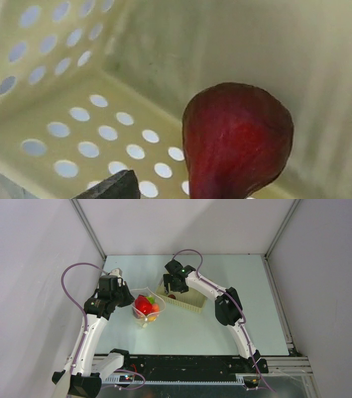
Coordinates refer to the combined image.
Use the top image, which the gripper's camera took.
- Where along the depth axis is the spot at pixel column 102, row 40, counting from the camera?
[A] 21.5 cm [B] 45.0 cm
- A
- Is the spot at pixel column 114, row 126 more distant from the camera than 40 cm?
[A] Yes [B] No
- B
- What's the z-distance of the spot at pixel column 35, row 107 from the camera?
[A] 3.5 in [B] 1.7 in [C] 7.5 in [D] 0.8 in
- C
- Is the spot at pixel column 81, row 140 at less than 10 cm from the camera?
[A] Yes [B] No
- B
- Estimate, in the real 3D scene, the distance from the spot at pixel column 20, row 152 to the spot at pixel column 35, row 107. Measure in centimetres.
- 2.4 cm
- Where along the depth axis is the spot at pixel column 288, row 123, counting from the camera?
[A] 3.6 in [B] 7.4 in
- B
